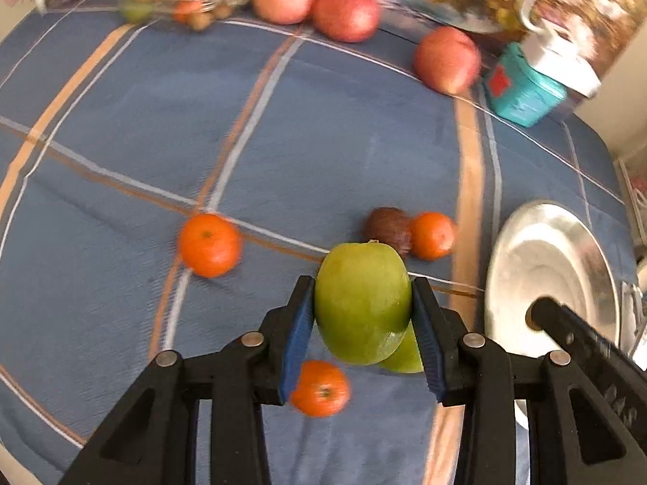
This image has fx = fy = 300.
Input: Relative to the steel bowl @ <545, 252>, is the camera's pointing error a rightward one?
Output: no
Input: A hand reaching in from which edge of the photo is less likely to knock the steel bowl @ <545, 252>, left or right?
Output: left
